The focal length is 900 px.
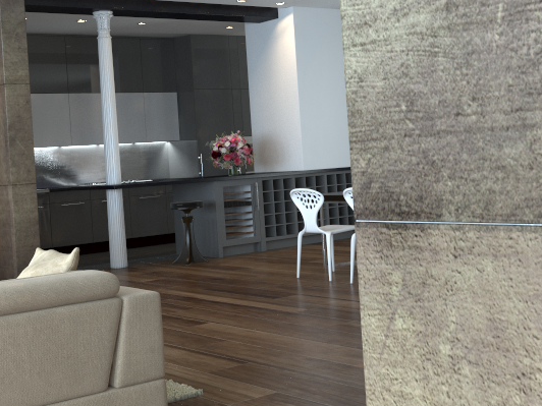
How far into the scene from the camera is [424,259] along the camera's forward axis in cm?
163

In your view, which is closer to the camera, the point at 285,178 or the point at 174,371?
the point at 174,371

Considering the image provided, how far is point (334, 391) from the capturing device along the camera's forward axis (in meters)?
4.38

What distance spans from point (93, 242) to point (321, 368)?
25.0 feet

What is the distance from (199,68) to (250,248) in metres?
3.39

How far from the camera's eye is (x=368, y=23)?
66.1 inches

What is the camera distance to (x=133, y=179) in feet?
42.2

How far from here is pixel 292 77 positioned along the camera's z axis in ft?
37.1

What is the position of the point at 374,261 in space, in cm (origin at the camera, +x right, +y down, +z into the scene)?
(19, 11, 172)

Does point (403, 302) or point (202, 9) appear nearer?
point (403, 302)

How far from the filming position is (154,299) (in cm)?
388

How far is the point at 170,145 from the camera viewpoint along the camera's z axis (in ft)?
44.6

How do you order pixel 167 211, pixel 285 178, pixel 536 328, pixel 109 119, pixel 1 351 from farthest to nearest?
pixel 167 211 > pixel 285 178 > pixel 109 119 > pixel 1 351 > pixel 536 328

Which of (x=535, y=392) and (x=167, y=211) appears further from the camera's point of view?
(x=167, y=211)

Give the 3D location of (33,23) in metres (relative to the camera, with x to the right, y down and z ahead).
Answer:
(-2.98, -2.24, 11.09)

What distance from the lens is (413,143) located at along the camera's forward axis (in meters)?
1.62

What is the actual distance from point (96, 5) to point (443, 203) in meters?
8.76

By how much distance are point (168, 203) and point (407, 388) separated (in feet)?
36.7

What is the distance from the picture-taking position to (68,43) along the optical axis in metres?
12.2

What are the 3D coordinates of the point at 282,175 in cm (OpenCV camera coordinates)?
(14, -34, 1110)

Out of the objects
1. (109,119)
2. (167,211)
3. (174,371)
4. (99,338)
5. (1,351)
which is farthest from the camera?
(167,211)

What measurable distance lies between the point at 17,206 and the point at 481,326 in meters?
7.90

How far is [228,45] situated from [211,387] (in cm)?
942
